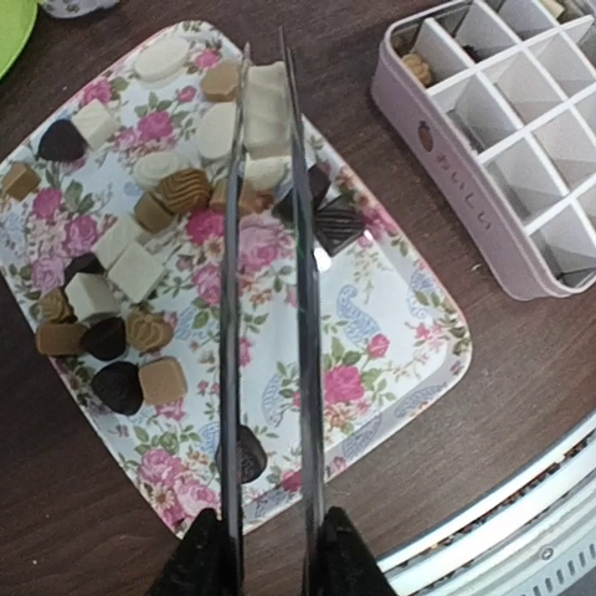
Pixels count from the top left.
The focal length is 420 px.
Input: Estimate the left/right move needed to align the gripper with the chocolate @ [116, 384]. (Unit: centimeters)
Output: left: 9.0 cm
Input: Estimate the left/right move needed to align the gripper with the flowered tray @ [395, 332]. (Unit: centimeters)
Output: right: 7.2 cm
Input: How far forward must the end effector still travel before its fingertips come level with the chocolate @ [116, 384]? (Unit: centimeters)
Output: 12.9 cm
Input: Forward gap along the gripper's axis between gripper tips and the flowered tray @ [395, 332]? (Unit: centimeters)
Output: 14.7 cm
